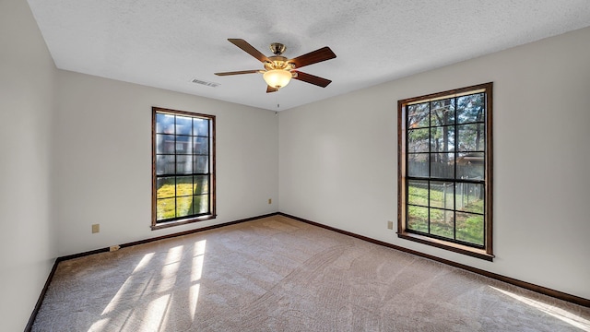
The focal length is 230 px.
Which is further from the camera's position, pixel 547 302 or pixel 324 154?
pixel 324 154

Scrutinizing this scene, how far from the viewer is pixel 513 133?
2521mm

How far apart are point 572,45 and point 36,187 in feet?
17.0

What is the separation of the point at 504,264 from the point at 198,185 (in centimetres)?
459

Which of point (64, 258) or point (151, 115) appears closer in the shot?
point (64, 258)

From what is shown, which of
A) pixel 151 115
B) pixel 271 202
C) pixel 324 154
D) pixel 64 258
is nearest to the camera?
pixel 64 258

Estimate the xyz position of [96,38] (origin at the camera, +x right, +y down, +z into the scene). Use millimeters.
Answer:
(-1970, -1266, 2326)

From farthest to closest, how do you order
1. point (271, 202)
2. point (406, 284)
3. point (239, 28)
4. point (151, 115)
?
1. point (271, 202)
2. point (151, 115)
3. point (406, 284)
4. point (239, 28)

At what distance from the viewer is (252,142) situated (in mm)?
5113

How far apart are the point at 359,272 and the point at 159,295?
7.15ft

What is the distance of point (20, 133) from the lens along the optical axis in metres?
1.74

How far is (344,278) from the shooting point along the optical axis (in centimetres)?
266

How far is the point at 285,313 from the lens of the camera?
2.07 metres

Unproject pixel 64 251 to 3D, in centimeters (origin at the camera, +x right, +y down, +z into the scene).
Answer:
(-304, 113, 310)

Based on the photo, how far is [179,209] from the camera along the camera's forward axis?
13.8 feet

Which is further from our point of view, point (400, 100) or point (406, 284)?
point (400, 100)

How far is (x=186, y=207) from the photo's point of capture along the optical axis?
430 centimetres

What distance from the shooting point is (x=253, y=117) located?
5.12 metres

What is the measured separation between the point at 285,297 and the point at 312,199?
2638 millimetres

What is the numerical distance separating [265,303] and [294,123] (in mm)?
3752

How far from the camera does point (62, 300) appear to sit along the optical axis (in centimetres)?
222

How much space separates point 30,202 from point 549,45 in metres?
4.99

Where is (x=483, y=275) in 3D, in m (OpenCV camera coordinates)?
(2.17, 1.26, 2.70)
